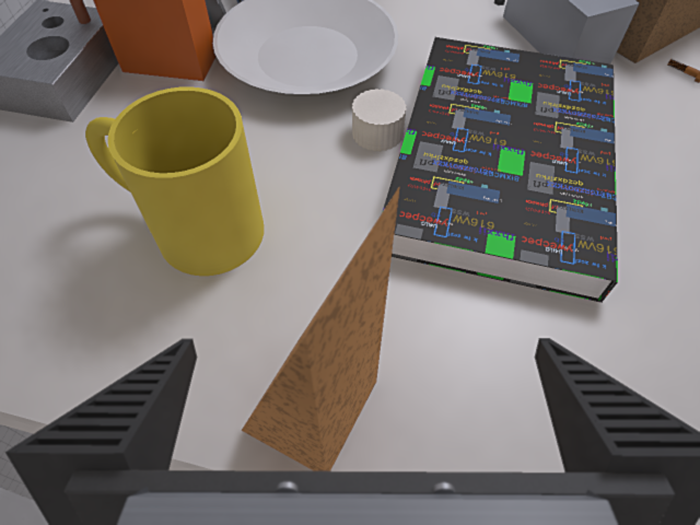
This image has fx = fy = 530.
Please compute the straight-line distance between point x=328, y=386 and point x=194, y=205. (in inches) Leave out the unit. 5.3
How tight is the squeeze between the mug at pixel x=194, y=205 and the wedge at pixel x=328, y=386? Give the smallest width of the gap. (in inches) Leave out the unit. 2.5
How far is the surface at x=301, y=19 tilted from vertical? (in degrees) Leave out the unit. 61
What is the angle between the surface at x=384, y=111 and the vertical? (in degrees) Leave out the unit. 90
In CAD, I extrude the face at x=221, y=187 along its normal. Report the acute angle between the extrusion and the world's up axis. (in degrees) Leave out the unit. 90
